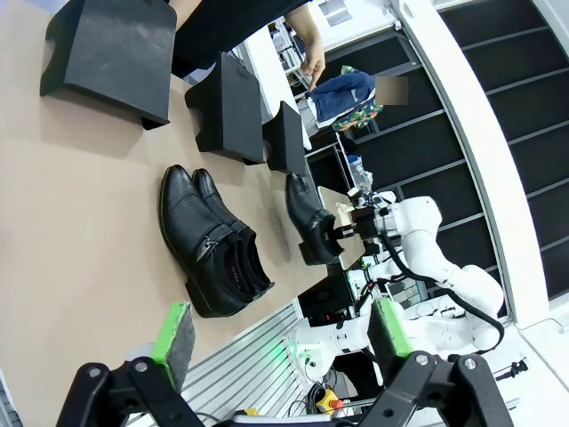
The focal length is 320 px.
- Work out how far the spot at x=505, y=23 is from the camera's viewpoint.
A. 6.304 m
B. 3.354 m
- B.
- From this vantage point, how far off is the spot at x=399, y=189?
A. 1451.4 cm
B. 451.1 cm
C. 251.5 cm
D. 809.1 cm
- B.
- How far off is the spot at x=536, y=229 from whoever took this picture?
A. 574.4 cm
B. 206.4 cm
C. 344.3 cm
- C.
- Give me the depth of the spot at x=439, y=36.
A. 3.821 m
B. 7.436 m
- A.
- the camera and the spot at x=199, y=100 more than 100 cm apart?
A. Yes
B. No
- B.
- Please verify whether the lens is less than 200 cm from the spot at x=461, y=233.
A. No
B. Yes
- A.
